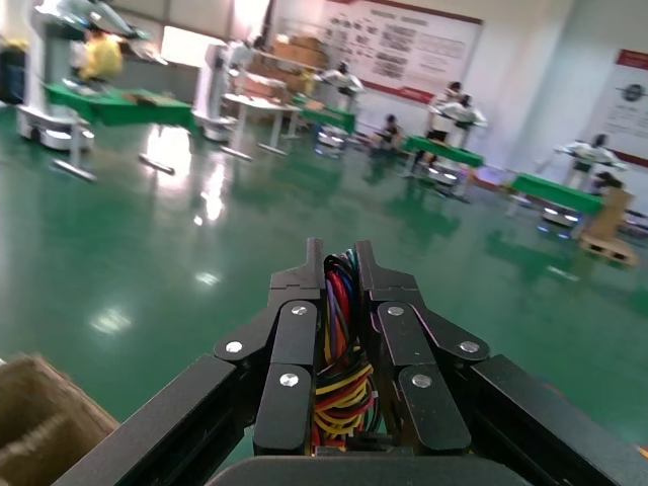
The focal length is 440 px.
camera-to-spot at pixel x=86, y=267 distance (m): 2.5
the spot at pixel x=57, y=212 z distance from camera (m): 3.0
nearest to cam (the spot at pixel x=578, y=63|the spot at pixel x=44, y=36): spot at pixel x=44, y=36
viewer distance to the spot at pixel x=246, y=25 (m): 7.6
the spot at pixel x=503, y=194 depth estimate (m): 7.5
